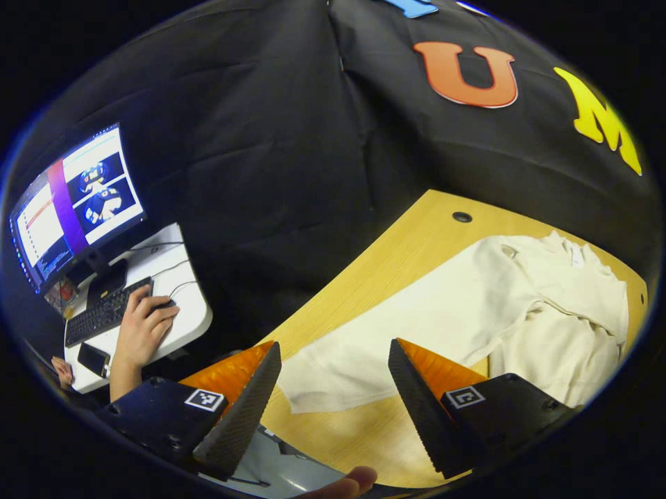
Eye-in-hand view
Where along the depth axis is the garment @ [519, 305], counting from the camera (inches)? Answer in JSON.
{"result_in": 8.6}
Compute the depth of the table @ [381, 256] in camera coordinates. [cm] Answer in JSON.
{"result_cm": 40.0}
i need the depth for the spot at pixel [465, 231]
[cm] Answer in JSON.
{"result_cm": 44.9}
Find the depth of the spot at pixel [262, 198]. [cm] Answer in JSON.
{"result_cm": 68.6}
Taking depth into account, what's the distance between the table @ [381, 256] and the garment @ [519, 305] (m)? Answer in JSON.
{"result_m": 0.260}
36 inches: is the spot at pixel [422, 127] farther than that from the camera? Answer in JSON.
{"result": false}
